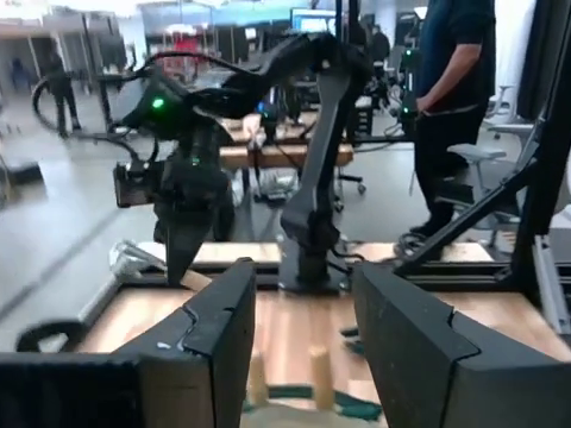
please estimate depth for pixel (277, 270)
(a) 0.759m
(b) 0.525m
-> (a) 0.759m
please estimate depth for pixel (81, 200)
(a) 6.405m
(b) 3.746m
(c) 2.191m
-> (b) 3.746m
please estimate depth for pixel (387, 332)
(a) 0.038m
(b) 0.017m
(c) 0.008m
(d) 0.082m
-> (d) 0.082m
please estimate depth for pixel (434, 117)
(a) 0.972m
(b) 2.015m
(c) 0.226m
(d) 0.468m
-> (b) 2.015m
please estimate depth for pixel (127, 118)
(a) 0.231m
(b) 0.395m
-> (b) 0.395m
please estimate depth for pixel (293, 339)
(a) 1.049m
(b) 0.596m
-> (b) 0.596m
